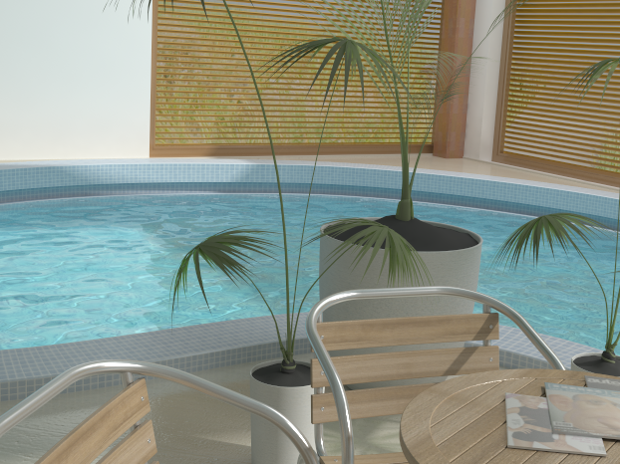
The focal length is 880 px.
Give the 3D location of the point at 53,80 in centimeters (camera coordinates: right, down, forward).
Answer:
(-266, -159, 936)

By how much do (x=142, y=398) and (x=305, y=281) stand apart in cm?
442

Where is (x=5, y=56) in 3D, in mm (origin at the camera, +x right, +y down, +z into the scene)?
(-3061, -1777, 9085)

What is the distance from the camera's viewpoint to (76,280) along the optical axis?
6003 mm

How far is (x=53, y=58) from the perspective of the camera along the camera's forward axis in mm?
9314

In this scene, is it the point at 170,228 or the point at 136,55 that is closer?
the point at 170,228

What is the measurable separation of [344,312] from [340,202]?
610cm

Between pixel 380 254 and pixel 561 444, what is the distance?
5.93ft

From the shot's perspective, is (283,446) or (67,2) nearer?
(283,446)

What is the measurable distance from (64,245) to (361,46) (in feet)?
16.2

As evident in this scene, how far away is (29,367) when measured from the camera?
138 inches

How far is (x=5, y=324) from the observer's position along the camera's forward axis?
5061 mm

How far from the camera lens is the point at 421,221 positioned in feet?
11.5

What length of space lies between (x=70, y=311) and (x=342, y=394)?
3671 millimetres

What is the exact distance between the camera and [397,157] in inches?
455

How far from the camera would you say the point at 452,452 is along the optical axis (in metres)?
1.47

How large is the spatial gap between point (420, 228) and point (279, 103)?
1420 cm

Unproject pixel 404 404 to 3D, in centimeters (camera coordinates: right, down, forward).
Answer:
(25, 46, 236)

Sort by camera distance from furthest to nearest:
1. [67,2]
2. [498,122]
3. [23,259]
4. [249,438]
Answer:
[498,122] → [67,2] → [23,259] → [249,438]

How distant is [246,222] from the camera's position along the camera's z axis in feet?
26.8

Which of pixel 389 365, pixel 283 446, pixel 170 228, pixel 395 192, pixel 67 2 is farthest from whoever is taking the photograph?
pixel 395 192

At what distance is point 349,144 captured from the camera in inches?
456
